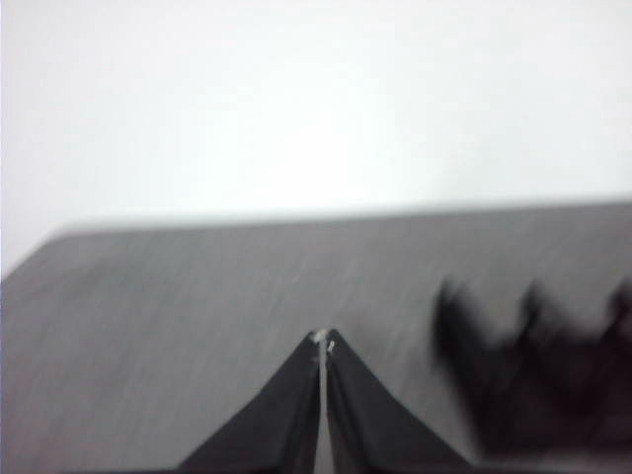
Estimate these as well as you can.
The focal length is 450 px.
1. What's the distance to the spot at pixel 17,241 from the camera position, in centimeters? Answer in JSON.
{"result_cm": 72}
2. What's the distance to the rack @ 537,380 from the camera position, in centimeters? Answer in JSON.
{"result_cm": 37}
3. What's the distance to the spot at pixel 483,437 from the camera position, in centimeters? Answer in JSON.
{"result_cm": 30}
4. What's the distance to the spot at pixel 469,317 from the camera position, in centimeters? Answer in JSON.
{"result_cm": 33}
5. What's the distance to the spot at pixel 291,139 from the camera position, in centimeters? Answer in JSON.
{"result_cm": 70}
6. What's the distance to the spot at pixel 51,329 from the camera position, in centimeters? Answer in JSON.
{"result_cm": 46}
